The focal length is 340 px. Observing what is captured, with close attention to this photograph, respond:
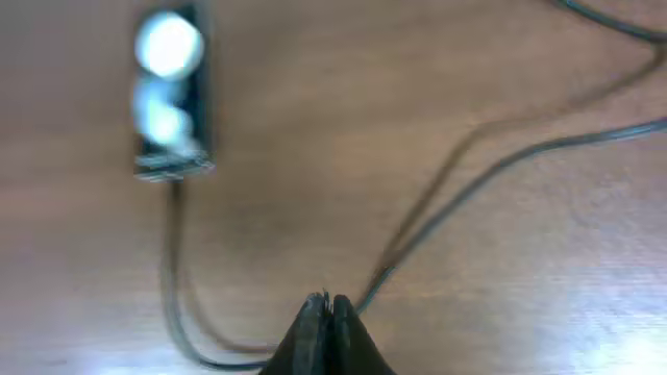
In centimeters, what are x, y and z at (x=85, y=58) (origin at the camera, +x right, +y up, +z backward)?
(-26.1, 13.6, -35.7)

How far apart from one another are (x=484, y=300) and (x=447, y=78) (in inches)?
6.10

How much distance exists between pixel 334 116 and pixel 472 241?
13.5 cm

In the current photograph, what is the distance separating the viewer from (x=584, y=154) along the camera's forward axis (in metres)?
0.213

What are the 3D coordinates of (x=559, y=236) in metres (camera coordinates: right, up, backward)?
(0.142, -0.031, -0.209)

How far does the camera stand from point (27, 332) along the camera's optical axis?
12.00 inches

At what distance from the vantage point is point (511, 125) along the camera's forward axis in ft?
0.748

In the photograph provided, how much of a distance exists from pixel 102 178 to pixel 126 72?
0.109 meters

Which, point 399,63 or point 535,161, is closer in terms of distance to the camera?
point 535,161

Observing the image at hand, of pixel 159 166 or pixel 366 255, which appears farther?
pixel 159 166

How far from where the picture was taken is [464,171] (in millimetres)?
231

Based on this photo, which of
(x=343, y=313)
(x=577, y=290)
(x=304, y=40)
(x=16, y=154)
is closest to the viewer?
(x=343, y=313)

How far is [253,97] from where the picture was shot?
11.34 inches

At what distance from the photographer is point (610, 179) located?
0.679 ft

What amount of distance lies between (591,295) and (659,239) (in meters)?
0.050

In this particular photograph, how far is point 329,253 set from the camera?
24.5 centimetres

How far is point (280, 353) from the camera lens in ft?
0.202
